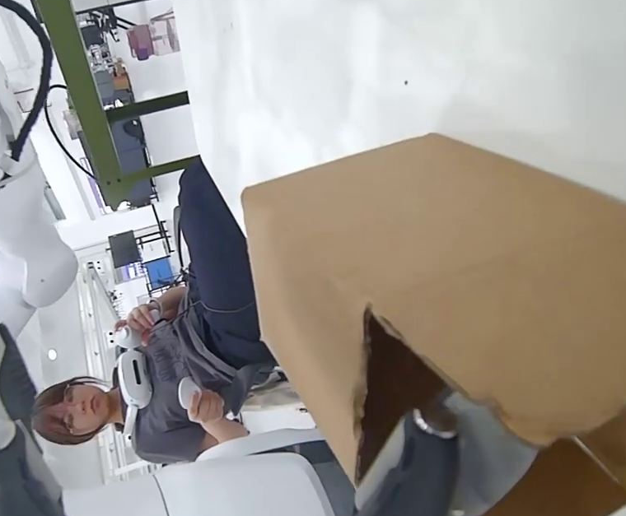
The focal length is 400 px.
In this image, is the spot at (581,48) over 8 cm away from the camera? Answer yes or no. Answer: Yes.
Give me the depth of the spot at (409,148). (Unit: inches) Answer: Around 6 in.
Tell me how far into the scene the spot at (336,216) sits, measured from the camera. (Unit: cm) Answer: Around 12 cm.
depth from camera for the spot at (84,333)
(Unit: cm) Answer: Around 541 cm.
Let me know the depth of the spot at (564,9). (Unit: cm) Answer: Around 11 cm.
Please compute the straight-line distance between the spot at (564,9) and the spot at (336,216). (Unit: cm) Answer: Around 7 cm.
